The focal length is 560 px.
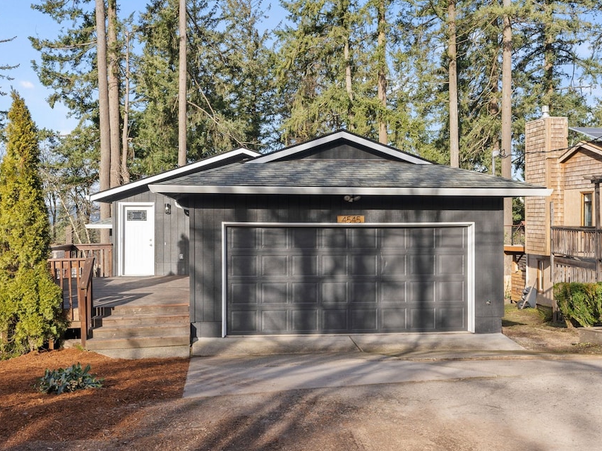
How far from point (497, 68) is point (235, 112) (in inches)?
536

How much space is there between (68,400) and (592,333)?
29.4 feet

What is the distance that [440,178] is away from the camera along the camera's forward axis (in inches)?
427

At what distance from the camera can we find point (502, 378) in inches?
293

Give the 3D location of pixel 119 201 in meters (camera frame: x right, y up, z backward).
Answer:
(-5.07, 0.66, -15.46)

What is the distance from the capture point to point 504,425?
18.4 feet

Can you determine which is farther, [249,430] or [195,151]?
[195,151]

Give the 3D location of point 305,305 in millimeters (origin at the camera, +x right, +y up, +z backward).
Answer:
(77, -1492, -10386)

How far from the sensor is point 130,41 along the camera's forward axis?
3098cm

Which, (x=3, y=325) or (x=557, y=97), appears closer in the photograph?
(x=3, y=325)

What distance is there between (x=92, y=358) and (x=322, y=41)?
1956 cm

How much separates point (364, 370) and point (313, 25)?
20.4 meters

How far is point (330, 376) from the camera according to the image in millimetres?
7731

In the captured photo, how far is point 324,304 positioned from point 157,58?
1920 centimetres

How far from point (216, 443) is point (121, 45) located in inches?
782

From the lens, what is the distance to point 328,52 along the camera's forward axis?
24.9 meters

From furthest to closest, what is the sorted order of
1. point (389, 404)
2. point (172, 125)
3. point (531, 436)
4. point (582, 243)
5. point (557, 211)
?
point (172, 125) → point (557, 211) → point (582, 243) → point (389, 404) → point (531, 436)

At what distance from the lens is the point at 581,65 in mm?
28803

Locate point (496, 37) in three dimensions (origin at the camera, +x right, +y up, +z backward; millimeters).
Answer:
(9187, 8845, -26271)

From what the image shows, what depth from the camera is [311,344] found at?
389 inches

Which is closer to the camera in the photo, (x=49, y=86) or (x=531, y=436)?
(x=531, y=436)

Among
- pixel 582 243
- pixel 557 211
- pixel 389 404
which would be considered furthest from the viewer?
pixel 557 211

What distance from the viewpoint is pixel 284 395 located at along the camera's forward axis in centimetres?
669
